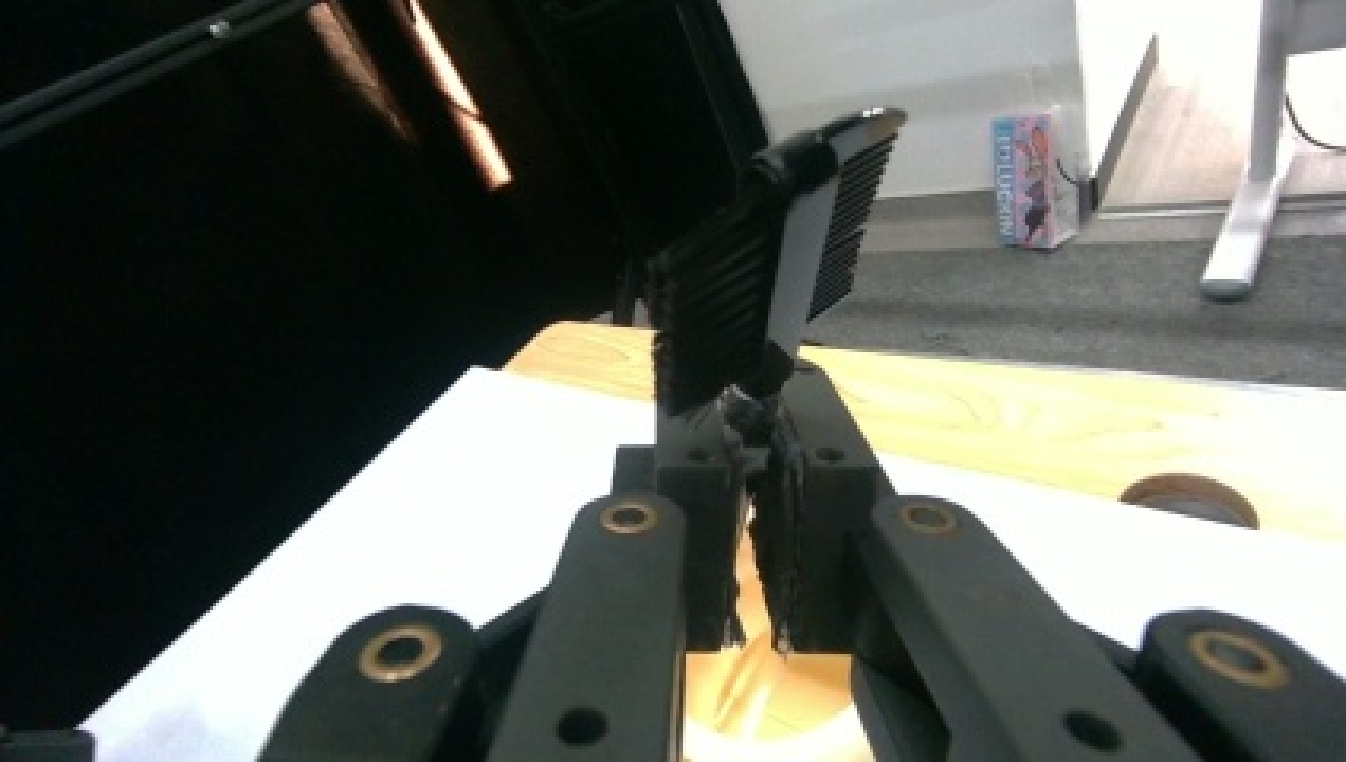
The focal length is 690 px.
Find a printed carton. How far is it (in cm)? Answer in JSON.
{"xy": [1030, 176], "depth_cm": 131.0}
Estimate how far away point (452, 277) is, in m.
1.320
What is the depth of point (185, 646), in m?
0.483
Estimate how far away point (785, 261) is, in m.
0.077
